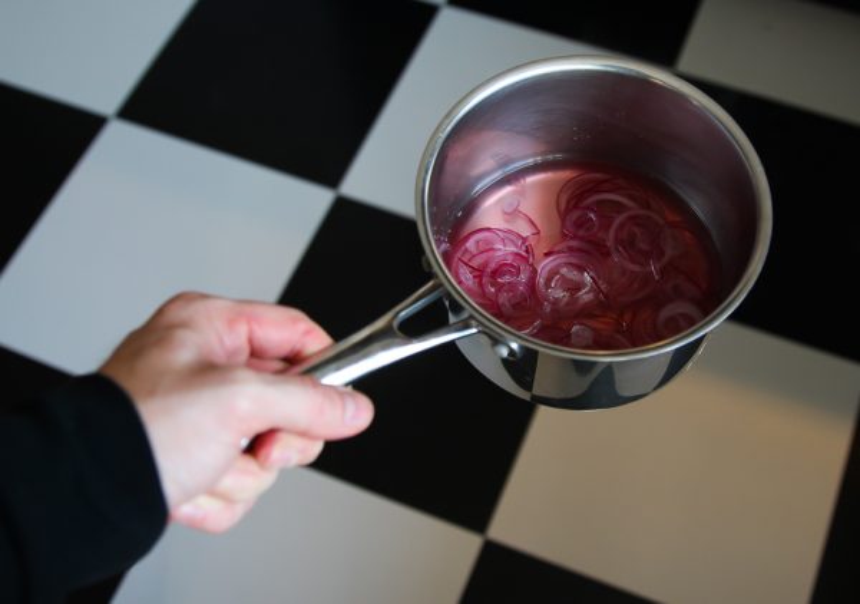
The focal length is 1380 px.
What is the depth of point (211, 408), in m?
0.584
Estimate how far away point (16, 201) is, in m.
0.999
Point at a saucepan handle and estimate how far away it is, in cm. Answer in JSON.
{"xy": [383, 342], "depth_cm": 59.8}
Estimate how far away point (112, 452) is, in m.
0.558
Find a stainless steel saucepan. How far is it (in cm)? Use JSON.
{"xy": [596, 134], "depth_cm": 68.7}
